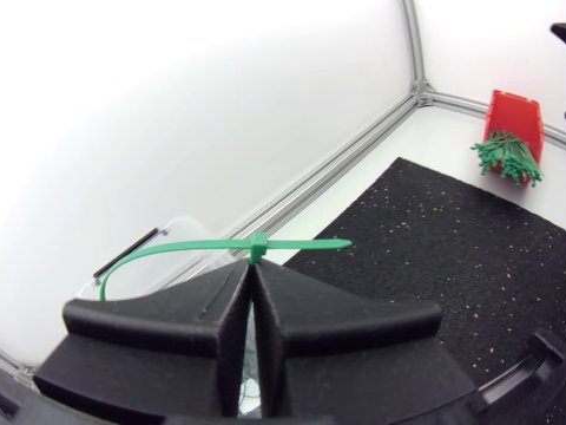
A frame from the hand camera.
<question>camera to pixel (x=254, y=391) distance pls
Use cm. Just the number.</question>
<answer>28.9</answer>
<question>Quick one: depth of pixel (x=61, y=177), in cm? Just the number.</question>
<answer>28.1</answer>
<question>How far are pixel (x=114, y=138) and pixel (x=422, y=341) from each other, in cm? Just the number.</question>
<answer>40.2</answer>
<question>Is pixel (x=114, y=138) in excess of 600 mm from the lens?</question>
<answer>No.</answer>
